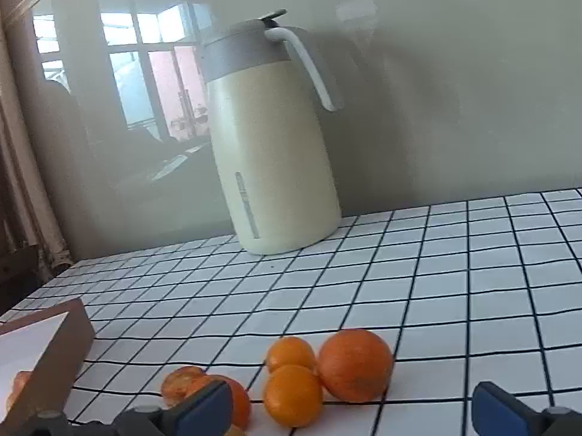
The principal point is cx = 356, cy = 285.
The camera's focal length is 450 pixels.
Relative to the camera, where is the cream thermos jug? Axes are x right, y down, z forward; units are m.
(-0.095, -0.164, 0.461)
